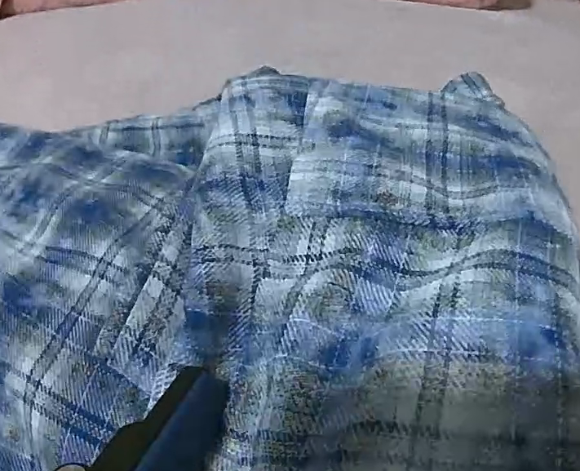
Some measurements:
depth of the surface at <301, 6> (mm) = 553
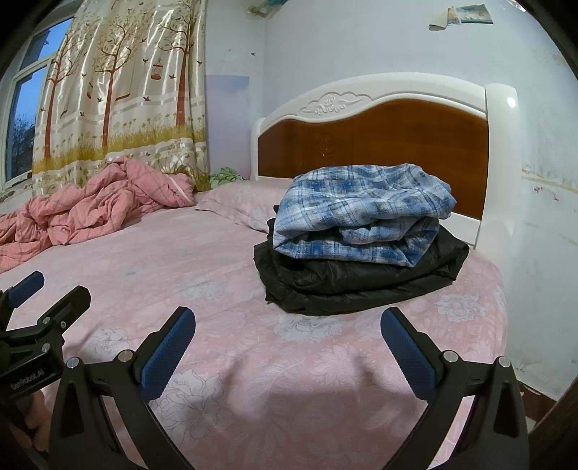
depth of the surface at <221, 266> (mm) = 388
